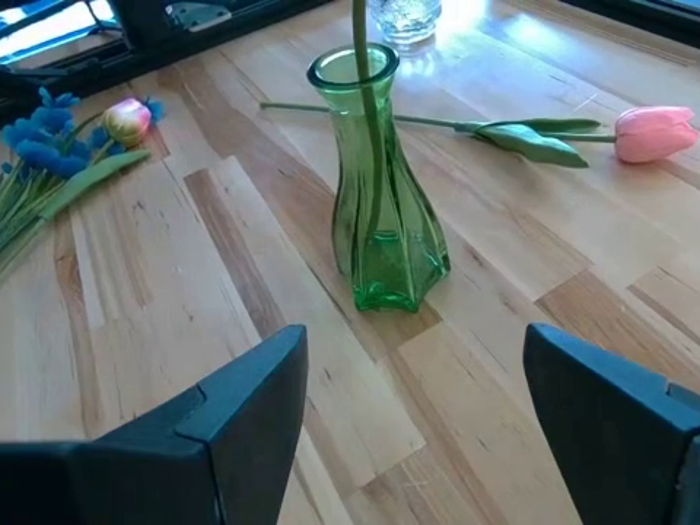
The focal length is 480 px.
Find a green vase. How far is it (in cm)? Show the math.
Location: (376, 190)
Opposite edges: (340, 49), (404, 308)
Apparent size = √((404 - 340)² + (308 - 49)²) = 267 px
Physical size ≈ 13.1 cm
Distance from the camera = focal length × physical size / apparent size = 480 × 13.1 / 267 = 23.6 cm
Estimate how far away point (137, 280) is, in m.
0.306
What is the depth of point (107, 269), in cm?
31.8
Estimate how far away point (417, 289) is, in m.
0.253
